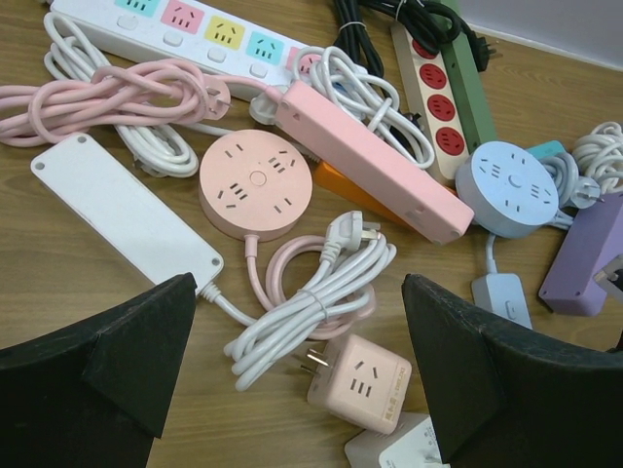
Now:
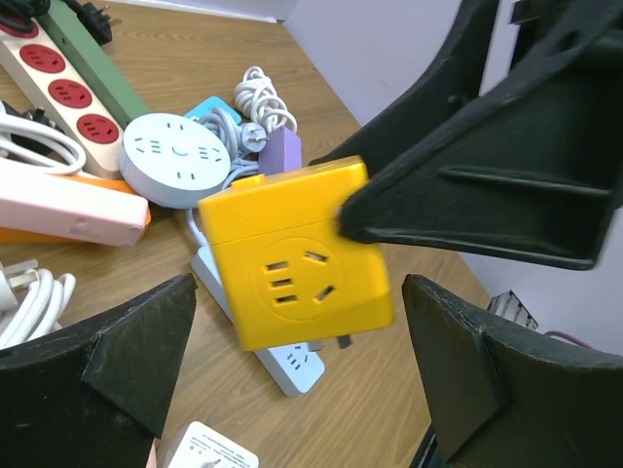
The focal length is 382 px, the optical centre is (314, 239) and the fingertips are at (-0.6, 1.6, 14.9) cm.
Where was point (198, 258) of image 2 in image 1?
[482, 282]
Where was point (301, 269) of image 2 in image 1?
out of view
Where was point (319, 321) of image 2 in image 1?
out of view
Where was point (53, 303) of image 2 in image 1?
[380, 261]
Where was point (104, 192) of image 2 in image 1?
[446, 194]
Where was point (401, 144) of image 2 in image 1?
out of view
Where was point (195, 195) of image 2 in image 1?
[510, 225]
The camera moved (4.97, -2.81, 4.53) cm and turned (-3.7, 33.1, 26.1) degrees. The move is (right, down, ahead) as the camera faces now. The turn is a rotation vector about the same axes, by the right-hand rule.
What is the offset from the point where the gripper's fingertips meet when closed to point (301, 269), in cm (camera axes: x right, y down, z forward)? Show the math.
In image 1: out of view, so can't triangulate
Depth by eye ≈ 12.9 cm
Right of the camera = (x − centre x) × depth ÷ focal length = (301 − 314) × 12.9 ÷ 382 = -0.4 cm
Down from the camera = (y − centre y) × depth ÷ focal length = (269 − 239) × 12.9 ÷ 382 = 1.0 cm
Offset = (right, down, depth) − fingertips = (-0.4, 1.0, 12.9) − (-0.6, 1.6, 14.9) = (0.2, -0.6, -2.0) cm
Between the fingers? no
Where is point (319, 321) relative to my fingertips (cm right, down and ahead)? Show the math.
In image 1: out of view, so can't triangulate
Depth by eye ≈ 13.4 cm
Right of the camera = (x − centre x) × depth ÷ focal length = (319 − 314) × 13.4 ÷ 382 = 0.2 cm
Down from the camera = (y − centre y) × depth ÷ focal length = (321 − 239) × 13.4 ÷ 382 = 2.9 cm
Offset = (right, down, depth) − fingertips = (0.2, 2.9, 13.4) − (-0.6, 1.6, 14.9) = (0.8, 1.3, -1.5) cm
Between the fingers? yes
